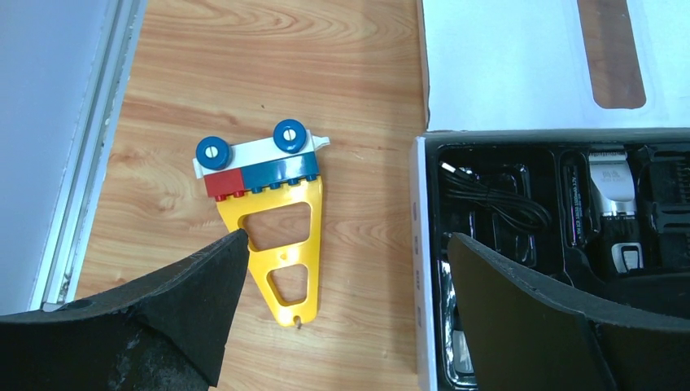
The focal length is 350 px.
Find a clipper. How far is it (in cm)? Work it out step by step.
Location: (609, 169)
Opposite edges: (600, 215), (636, 212)
Apparent span = sqrt((636 - 600)^2 + (215 - 212)^2) = 36 px
Actual span: about 3.0 cm
Depth = focal length * actual span / apparent span = 350 * 3.0 / 36 = 29.2 cm
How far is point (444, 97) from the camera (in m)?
0.288
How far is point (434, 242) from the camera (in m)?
0.278
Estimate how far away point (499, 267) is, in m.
0.103
